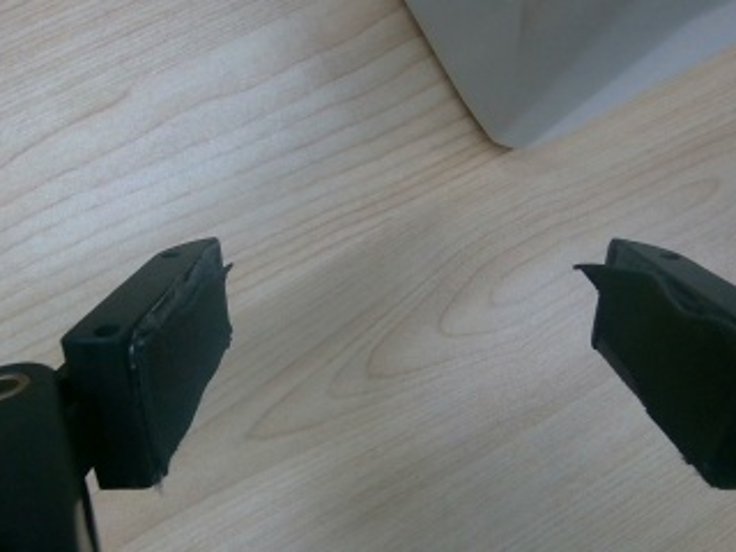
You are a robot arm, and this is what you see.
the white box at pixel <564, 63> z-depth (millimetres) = 125
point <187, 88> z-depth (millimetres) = 186
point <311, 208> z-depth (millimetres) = 186
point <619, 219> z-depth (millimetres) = 195
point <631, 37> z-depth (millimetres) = 109
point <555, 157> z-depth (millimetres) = 195
